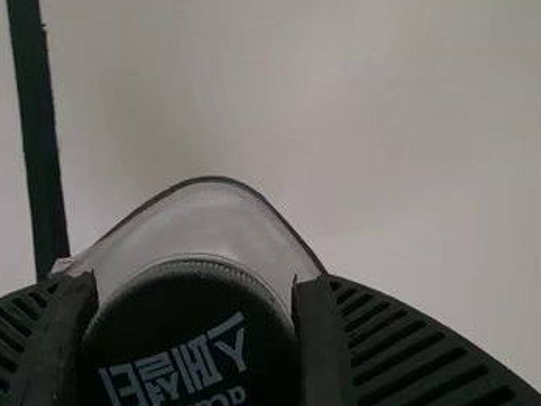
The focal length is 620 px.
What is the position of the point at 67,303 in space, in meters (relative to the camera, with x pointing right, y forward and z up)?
(-0.036, 0.105, -0.018)

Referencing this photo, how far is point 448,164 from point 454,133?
0.02m

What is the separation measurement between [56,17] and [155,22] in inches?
2.13

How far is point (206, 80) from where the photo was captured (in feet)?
1.13

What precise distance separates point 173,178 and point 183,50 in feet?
0.23

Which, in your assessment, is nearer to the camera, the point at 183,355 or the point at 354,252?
the point at 183,355

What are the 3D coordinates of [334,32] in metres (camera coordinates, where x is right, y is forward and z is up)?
(0.035, 0.353, 0.095)

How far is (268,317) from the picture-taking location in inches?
3.88

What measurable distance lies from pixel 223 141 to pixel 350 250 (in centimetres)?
9.2

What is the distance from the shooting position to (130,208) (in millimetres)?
330

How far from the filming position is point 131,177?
0.33 m

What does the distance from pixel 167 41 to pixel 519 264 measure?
0.23m

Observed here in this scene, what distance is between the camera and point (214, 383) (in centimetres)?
9.9

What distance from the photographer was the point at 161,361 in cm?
9.8

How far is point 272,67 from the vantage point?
0.35 m

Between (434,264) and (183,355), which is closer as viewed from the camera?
(183,355)

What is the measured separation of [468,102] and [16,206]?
25.7 centimetres

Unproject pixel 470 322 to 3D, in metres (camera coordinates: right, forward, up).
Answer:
(0.110, 0.340, -0.066)

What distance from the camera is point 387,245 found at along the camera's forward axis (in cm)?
34.1

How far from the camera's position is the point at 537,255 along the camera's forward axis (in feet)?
1.14

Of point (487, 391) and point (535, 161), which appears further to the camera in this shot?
point (535, 161)
